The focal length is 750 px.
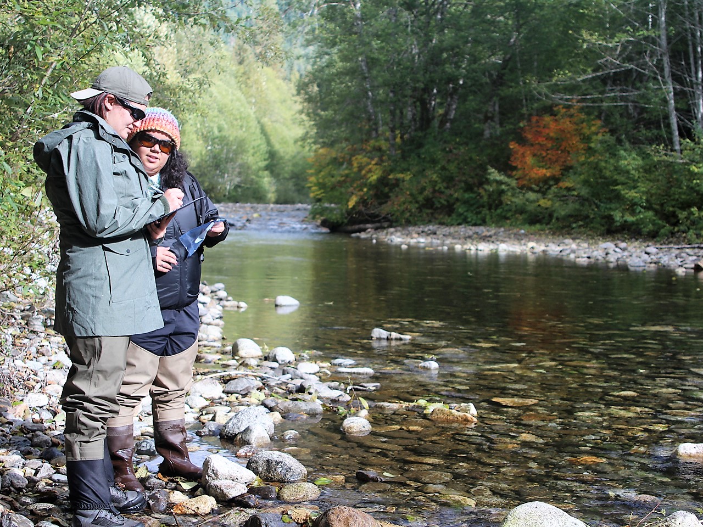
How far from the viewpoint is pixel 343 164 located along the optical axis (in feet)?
102

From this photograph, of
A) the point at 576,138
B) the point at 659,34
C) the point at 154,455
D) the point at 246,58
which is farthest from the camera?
the point at 246,58

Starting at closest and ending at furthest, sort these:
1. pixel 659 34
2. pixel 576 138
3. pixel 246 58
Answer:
pixel 659 34 < pixel 576 138 < pixel 246 58

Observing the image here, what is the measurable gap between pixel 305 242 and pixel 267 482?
19.3 m

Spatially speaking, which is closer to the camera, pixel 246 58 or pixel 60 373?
pixel 60 373

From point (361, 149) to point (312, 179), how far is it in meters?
2.45

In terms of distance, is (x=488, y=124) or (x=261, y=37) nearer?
(x=261, y=37)

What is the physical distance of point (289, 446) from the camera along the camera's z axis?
4.18m

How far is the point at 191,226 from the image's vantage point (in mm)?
3435

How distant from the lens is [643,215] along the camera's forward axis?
19.0 m

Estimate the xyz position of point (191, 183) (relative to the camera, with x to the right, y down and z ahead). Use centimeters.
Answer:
(-74, -37, 350)

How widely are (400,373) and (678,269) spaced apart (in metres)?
10.2

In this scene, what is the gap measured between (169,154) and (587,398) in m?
3.48

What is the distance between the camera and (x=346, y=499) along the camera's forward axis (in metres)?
3.38

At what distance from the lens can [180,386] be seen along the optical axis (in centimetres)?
345

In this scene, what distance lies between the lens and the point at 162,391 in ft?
11.3

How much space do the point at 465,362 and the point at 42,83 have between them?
3.97 m

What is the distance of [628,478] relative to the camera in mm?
3699

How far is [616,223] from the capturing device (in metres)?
20.1

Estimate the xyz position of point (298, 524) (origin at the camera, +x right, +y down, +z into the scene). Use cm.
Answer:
(-21, 106, 305)

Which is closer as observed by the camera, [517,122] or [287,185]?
[517,122]

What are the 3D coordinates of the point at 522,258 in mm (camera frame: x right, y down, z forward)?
(3877, -106, 17179)

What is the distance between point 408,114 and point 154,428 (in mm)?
28283
